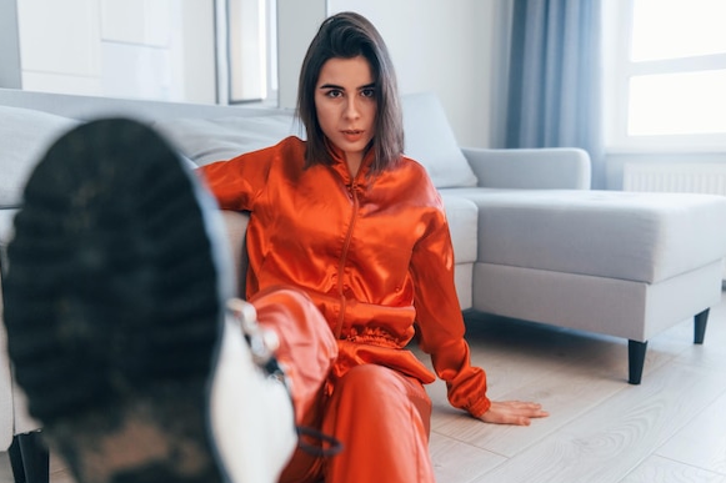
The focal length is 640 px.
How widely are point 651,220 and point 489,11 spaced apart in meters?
2.44

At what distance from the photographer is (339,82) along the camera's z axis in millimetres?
1030

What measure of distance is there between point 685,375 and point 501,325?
0.66 meters

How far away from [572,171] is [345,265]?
163cm

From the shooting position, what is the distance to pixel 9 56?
3400 mm

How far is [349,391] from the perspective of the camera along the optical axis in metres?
0.89

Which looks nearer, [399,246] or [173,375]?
[173,375]

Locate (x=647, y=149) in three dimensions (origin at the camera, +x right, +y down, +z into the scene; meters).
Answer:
(1.39, -0.45, 3.12)

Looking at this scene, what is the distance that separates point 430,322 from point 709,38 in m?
2.74

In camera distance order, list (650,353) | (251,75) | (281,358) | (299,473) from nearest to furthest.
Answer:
(281,358), (299,473), (650,353), (251,75)

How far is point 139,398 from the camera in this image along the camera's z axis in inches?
16.9

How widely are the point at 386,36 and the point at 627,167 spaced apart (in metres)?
1.32

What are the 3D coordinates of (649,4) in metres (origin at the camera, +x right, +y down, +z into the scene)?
(1.47, -1.22, 3.30)

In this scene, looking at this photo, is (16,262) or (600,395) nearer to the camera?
(16,262)

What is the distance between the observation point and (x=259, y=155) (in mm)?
1122

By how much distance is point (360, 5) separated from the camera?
2841 millimetres

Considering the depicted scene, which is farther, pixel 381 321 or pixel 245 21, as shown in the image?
pixel 245 21

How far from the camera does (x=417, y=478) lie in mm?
825

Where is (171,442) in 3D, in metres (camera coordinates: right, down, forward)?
(-0.13, 0.13, 0.43)

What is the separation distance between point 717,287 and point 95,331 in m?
2.04

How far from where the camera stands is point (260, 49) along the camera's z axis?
4.42 metres

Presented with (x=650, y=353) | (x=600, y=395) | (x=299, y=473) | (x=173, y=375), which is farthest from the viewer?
(x=650, y=353)

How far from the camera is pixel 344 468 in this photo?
850mm
